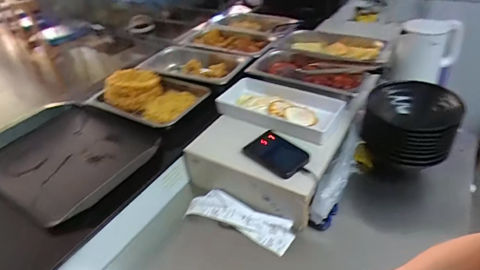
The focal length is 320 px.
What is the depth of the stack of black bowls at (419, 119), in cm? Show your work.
Endpoints: (362, 122), (461, 122)
Real size ≈ 23.2 cm
Size in pixels = 461 - 362 = 99 px
Depth = focal length × real size / size in pixels = 320 × 23.2 / 99 = 75.0 cm
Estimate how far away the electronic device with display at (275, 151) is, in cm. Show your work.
Endpoints: (254, 139), (301, 169)
Real size ≈ 12.1 cm
Size in pixels = √((301 - 254)² + (169 - 139)²) = 56 px
Depth = focal length × real size / size in pixels = 320 × 12.1 / 56 = 69.1 cm
